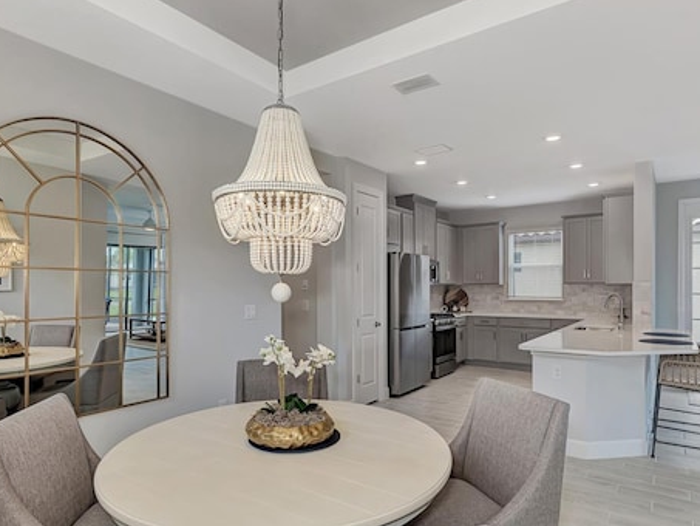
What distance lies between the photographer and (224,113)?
3.46m

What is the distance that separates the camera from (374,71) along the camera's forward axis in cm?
283

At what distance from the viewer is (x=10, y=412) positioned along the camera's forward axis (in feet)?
7.75

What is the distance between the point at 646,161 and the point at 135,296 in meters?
4.84

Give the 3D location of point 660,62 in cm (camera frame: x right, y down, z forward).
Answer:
(176, -113, 268)

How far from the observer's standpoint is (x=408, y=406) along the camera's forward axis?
4.88 metres

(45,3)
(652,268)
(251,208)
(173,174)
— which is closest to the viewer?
(251,208)

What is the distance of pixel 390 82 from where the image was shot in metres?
2.95

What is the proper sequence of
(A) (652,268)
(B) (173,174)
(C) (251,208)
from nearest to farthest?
1. (C) (251,208)
2. (B) (173,174)
3. (A) (652,268)

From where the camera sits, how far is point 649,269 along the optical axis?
185 inches

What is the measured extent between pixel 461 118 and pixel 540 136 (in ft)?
3.01

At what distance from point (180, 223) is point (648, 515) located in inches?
132

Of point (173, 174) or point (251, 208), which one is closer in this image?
point (251, 208)

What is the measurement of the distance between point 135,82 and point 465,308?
614 cm

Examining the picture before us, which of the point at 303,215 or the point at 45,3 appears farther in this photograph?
the point at 45,3

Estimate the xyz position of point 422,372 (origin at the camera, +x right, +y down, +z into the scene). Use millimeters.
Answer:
(907, 1368, 5681)

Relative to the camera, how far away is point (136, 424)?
2828mm

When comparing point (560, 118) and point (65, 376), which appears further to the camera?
point (560, 118)

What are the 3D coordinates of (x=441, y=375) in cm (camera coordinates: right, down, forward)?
(127, 157, 634)

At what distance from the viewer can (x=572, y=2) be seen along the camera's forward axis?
214 centimetres

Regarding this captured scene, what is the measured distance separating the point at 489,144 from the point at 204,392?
318 cm

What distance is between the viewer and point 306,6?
8.28ft

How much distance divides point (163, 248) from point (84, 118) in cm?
86
